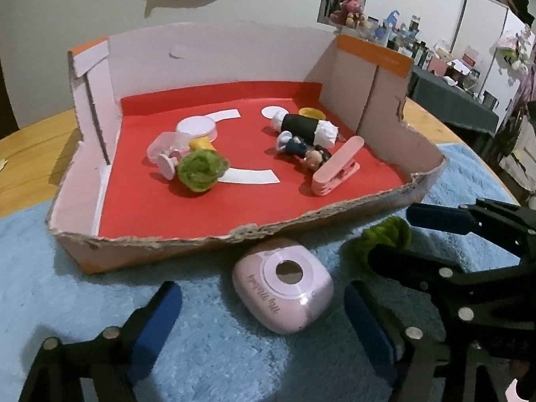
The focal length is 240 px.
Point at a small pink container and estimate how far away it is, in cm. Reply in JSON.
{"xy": [285, 286], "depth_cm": 11.0}
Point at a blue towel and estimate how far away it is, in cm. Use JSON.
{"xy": [230, 387], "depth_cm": 9.6}
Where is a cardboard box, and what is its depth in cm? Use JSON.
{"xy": [125, 73], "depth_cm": 19.6}
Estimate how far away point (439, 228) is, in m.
0.146
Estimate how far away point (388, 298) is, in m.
0.135
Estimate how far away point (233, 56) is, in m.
0.231
